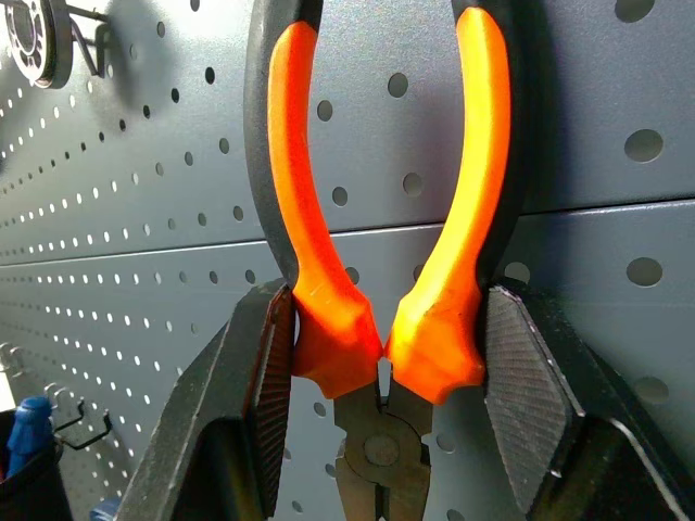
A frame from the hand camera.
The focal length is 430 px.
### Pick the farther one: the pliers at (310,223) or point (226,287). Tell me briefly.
The farther one is point (226,287).

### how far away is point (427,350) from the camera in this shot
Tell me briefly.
Somewhere near 8.2 centimeters.

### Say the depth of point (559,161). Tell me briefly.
I'd estimate 8.6 centimeters.

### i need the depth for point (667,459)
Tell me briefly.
About 5.4 centimeters from the camera.

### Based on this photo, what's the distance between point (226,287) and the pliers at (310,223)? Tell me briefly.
Around 10.2 centimeters, point to point.

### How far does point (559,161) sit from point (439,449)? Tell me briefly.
It comes to 8.3 centimeters.

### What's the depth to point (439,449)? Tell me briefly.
Its depth is about 12.0 centimeters.

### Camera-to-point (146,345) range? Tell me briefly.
About 22.8 centimeters.

